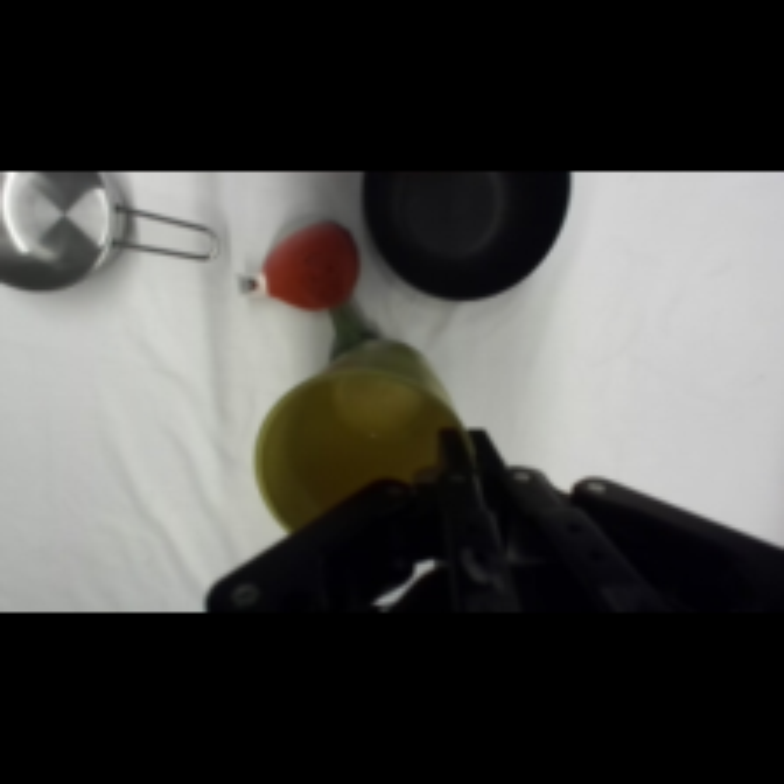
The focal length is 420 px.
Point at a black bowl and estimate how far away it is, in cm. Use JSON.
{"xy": [467, 229], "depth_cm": 41.5}
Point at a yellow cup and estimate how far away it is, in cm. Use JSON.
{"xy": [344, 449], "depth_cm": 20.8}
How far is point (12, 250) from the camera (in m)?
0.37
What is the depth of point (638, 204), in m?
0.43
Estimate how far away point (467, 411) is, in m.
0.47
